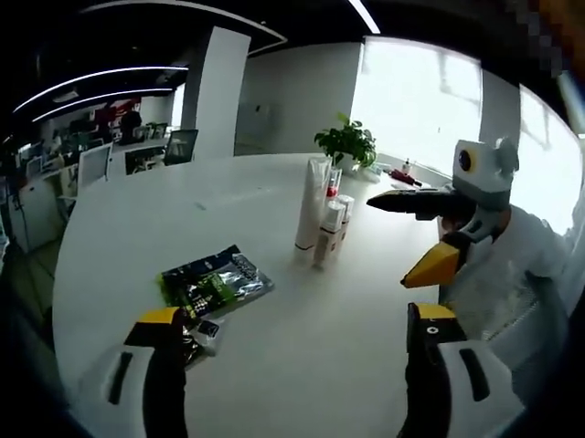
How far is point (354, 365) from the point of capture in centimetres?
17.4

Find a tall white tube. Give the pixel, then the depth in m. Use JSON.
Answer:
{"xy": [313, 203], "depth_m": 0.290}

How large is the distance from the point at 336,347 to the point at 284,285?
12.6 cm

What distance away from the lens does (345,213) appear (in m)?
0.32

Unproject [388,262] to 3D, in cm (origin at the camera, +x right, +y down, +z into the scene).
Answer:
(19.8, 9.3, 37.4)

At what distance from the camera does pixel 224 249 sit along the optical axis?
342 millimetres

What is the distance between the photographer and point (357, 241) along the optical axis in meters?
0.44

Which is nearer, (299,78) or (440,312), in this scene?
(440,312)

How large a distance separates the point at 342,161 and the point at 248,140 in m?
3.02

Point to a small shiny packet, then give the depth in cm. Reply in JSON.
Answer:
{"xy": [206, 333], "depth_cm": 18.6}

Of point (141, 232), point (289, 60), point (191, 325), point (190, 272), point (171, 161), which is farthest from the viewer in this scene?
point (289, 60)

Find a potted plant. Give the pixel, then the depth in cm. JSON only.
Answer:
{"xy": [348, 141], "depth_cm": 101.0}

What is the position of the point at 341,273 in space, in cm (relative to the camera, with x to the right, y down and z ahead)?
(8.2, 9.8, 33.0)

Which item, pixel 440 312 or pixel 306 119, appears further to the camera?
pixel 306 119

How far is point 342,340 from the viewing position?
0.21m

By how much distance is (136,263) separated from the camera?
0.25m

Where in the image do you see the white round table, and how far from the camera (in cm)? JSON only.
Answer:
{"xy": [164, 209], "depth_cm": 43.5}

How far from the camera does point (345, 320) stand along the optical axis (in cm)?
23.8

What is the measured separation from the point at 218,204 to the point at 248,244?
202 mm

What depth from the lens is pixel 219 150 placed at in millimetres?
2749

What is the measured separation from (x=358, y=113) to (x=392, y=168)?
1.20 m
